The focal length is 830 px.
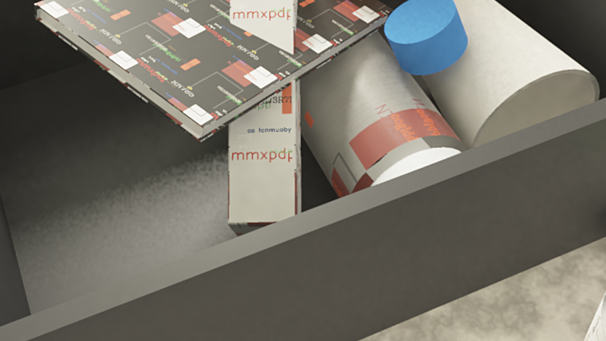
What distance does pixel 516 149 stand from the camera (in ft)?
1.278

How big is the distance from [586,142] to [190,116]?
0.194 meters

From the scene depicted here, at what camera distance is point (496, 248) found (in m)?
0.451

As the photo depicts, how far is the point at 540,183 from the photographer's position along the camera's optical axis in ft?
1.373

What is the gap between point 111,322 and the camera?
353 mm

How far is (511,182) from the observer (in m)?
0.406

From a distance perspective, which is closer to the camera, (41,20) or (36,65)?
(41,20)

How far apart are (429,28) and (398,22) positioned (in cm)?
2.3

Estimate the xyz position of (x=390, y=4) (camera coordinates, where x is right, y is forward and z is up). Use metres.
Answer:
(0.067, 0.640, 0.128)

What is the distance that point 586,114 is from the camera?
1.317 feet

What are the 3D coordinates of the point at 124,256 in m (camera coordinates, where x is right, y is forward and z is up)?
(-0.109, 0.503, -0.052)

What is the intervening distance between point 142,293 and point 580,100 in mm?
303

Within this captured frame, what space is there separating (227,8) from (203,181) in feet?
0.390

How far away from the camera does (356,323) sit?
446mm

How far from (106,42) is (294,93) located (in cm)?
10.3

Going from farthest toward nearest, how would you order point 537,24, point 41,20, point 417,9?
1. point 537,24
2. point 417,9
3. point 41,20

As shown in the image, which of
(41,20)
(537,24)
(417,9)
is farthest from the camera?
(537,24)

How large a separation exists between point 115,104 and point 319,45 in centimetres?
18.4

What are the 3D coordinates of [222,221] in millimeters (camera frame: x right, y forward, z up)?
(-50, 516, -32)

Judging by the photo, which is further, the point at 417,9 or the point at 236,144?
the point at 417,9

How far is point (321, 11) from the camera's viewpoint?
498 millimetres

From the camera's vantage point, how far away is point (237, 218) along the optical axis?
0.439 meters
